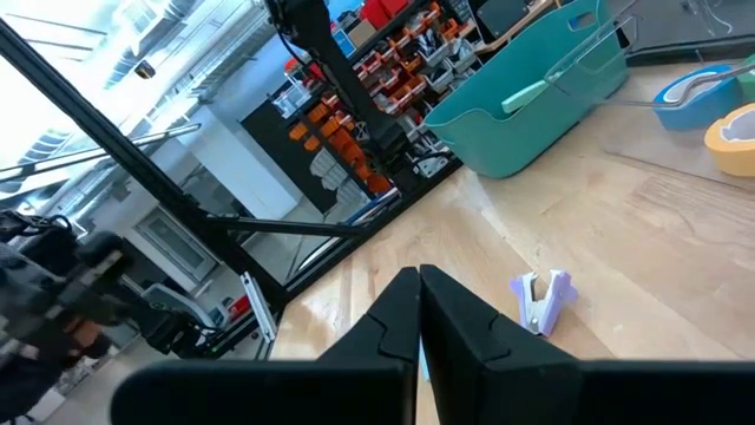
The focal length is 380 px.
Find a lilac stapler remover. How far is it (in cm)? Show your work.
Pixel: (538, 312)
Endpoints: (519, 309), (577, 294)
Span in pixels = sqrt((577 - 519)**2 + (309 - 294)**2) = 60 px
Physical span ~ 4.7 cm
Distance = focal length * physical span / span in pixels = 380 * 4.7 / 60 = 29.8 cm
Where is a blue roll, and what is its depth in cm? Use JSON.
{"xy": [716, 99], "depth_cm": 34.2}
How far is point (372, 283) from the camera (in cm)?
59.2
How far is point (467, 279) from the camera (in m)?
0.428
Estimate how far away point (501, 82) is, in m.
0.650
